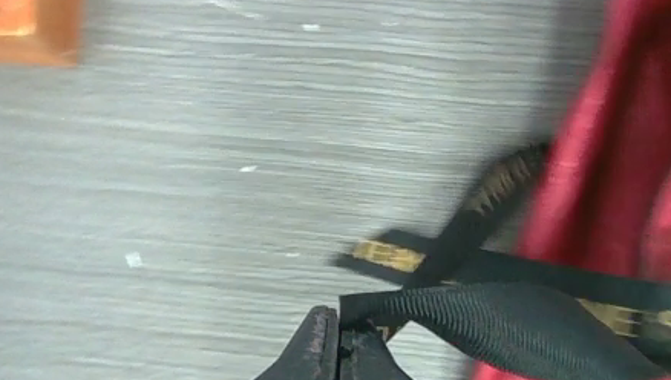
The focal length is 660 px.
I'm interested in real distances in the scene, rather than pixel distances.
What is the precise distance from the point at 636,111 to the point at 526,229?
0.221 ft

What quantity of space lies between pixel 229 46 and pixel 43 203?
0.115 meters

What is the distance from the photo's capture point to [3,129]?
32.0 centimetres

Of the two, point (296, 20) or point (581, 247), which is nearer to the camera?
point (581, 247)

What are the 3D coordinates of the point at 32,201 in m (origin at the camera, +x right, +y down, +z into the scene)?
(-0.143, 0.006, 0.316)

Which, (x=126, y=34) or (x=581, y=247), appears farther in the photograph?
(x=126, y=34)

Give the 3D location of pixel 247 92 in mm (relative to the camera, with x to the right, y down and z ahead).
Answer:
(-41, -45, 318)

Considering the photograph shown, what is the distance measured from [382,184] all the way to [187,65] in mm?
108

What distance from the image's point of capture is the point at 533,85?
12.34 inches

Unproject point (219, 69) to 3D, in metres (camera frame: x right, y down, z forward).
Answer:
(-0.054, -0.056, 0.319)

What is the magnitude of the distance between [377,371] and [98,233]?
0.242 metres

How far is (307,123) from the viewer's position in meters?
0.315

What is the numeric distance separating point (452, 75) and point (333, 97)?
5.7 centimetres

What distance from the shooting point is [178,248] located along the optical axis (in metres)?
0.312

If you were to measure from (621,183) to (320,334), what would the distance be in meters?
0.189

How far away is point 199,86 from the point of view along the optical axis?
31.9cm

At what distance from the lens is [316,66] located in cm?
31.8

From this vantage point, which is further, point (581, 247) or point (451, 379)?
point (451, 379)

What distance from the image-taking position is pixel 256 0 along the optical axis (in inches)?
12.66

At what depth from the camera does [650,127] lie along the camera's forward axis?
0.874ft

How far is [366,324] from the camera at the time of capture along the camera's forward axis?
13.5 centimetres
